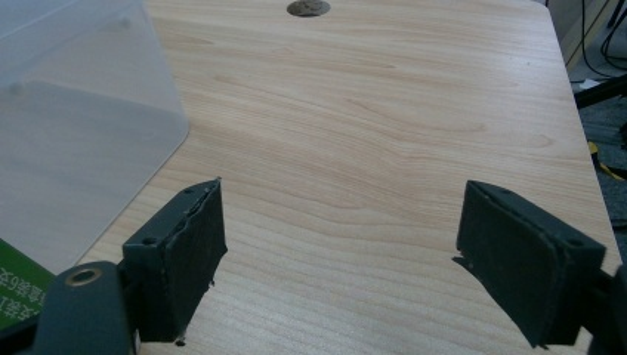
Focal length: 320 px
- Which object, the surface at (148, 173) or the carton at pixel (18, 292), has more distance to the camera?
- That would be the surface at (148, 173).
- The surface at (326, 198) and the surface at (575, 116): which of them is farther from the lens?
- It's the surface at (575, 116).
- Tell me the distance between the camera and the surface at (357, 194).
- Roughly 18.7 cm.
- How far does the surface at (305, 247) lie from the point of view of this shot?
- Close to 16.6 cm.
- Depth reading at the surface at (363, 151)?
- It's about 20.9 cm away.
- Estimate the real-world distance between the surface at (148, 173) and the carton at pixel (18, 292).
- Best guess: 12.7 cm.
